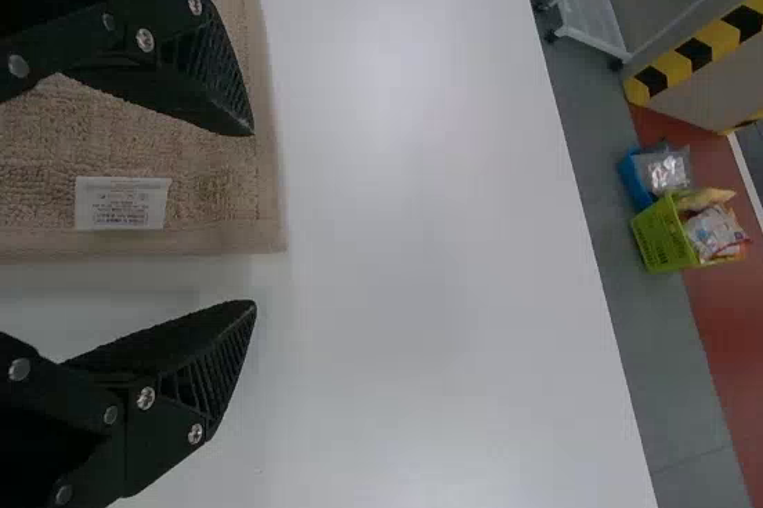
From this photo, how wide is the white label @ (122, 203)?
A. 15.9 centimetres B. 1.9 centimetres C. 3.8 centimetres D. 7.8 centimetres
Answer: B.
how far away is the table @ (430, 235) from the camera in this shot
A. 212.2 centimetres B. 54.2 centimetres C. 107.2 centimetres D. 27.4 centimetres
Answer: D.
